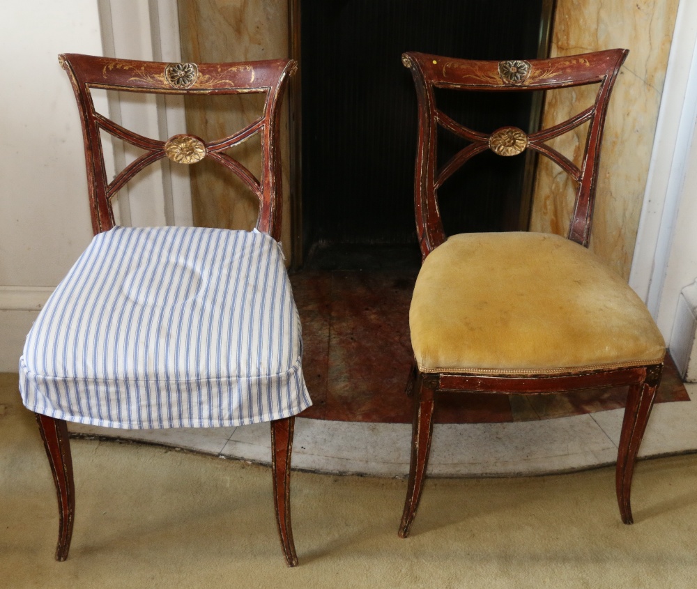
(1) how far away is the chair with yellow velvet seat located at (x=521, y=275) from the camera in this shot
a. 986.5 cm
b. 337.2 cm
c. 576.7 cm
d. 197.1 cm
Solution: d.
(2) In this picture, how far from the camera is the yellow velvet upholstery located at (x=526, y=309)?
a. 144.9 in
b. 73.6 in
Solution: b.
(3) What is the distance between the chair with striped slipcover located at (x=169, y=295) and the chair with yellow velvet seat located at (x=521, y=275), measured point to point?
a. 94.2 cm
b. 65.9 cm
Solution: b.
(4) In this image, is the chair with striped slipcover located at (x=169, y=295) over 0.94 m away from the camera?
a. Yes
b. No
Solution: a.
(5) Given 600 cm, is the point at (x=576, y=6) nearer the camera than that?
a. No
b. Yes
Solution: b.
